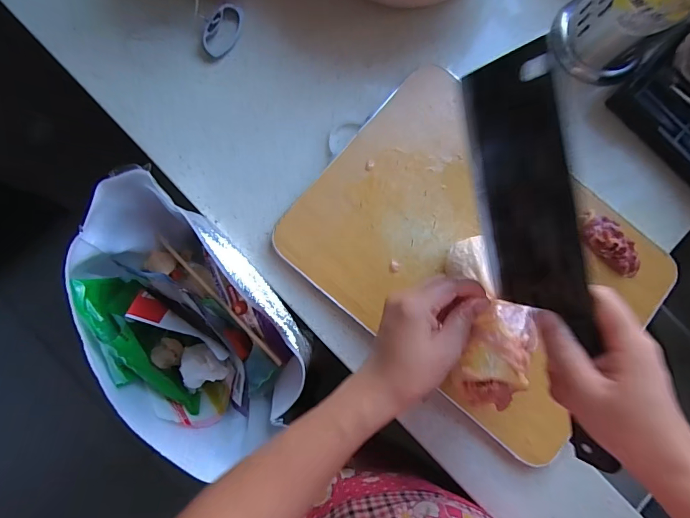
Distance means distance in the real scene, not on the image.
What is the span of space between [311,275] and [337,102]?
21.0 centimetres

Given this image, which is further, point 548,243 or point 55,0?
point 55,0

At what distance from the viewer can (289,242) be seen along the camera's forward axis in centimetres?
43.6

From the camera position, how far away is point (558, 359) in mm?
270

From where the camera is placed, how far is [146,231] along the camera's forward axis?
0.48m

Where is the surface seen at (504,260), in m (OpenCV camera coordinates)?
(0.126, 0.001, 0.317)

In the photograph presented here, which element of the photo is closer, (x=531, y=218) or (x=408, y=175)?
(x=531, y=218)

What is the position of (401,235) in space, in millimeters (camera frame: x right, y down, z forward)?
(63, -27, 449)

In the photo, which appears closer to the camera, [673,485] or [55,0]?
[673,485]

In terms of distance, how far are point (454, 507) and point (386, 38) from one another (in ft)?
1.71

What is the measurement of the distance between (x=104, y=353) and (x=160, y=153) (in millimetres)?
225

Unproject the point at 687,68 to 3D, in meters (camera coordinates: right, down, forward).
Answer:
(0.421, -0.235, 0.491)

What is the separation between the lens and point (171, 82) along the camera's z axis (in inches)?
18.26

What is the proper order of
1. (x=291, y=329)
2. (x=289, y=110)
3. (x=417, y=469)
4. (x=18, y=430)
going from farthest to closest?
(x=18, y=430) > (x=417, y=469) > (x=289, y=110) > (x=291, y=329)

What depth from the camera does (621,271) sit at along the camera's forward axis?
18.01 inches

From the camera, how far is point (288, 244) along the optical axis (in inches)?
17.17

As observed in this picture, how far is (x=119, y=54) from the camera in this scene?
18.20 inches

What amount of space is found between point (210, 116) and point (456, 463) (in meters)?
0.48

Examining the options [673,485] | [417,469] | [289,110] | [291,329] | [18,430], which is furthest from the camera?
[18,430]

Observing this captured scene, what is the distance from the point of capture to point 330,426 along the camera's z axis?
0.28 metres

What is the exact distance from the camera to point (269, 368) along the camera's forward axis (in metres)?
0.48

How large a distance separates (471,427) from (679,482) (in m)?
0.23

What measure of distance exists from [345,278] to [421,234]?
0.10m
